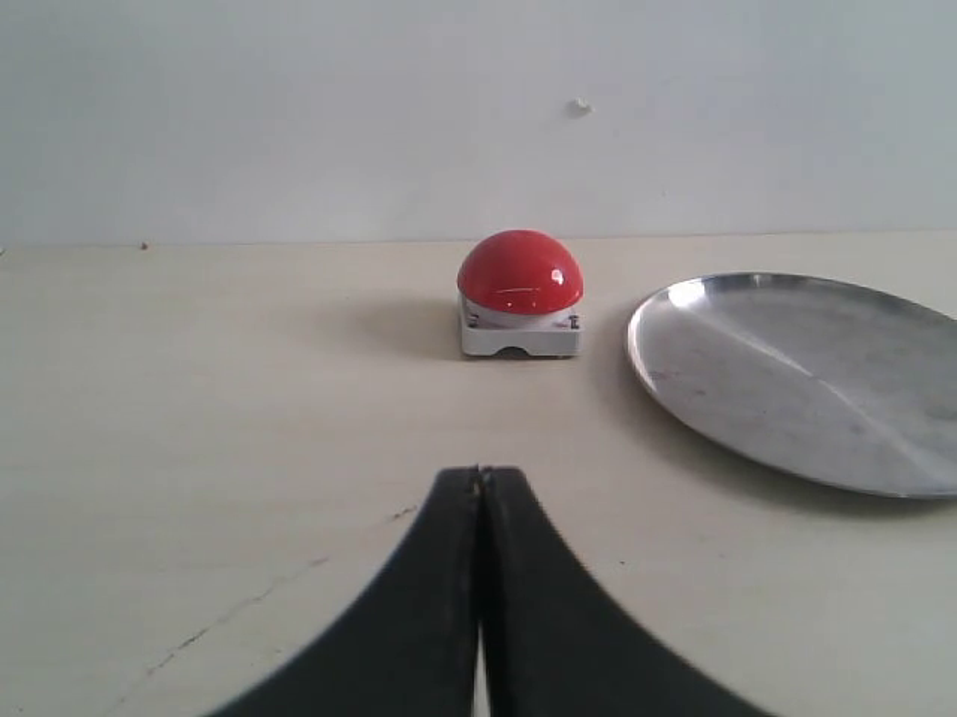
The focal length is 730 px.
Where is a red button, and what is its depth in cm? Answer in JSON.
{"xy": [519, 272], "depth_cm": 51.8}
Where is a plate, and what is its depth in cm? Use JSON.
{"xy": [823, 380], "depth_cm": 51.0}
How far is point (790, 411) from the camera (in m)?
0.480
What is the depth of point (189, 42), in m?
0.636
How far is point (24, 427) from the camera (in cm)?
48.3
